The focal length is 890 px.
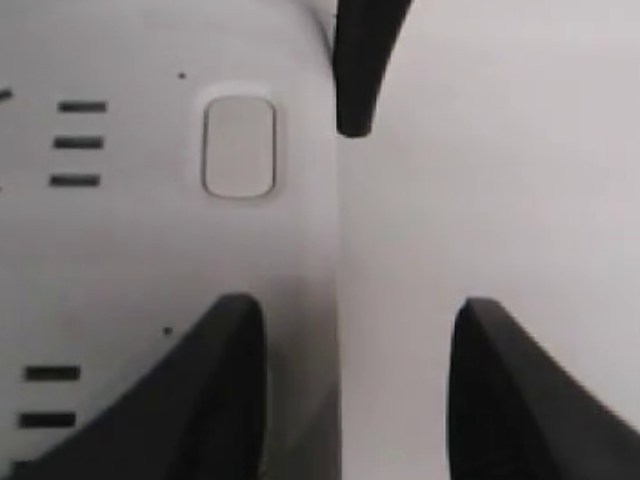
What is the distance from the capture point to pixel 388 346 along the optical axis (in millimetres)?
165

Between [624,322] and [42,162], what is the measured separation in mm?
109

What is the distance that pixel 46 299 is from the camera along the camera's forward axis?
13.6 centimetres

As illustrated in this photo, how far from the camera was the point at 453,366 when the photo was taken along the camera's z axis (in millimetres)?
116

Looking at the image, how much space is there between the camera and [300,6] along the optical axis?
0.511ft

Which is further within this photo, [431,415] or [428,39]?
[428,39]

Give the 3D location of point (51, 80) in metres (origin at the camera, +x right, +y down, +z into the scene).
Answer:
(-0.043, -0.026, 0.145)

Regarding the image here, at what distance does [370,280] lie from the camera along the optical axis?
0.167 meters

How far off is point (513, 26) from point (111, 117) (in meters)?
0.090

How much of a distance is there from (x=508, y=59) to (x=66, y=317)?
0.341ft

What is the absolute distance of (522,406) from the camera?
8.9 centimetres

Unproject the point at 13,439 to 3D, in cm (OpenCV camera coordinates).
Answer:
(-4.3, 2.8, 13.1)

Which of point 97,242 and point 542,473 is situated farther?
point 97,242

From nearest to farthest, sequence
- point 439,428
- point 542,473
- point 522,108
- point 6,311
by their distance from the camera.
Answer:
point 542,473 → point 6,311 → point 439,428 → point 522,108

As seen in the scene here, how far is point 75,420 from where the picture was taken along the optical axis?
0.432 ft

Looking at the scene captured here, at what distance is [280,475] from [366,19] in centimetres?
7.0

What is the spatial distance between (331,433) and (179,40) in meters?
0.068

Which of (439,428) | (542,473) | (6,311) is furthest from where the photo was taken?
(439,428)

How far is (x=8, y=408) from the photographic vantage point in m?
0.132

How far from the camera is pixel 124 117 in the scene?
0.145 m

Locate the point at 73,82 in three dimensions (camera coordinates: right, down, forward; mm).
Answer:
(-40, -26, 145)

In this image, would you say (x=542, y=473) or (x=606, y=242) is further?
(x=606, y=242)

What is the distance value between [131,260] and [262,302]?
2.1 centimetres
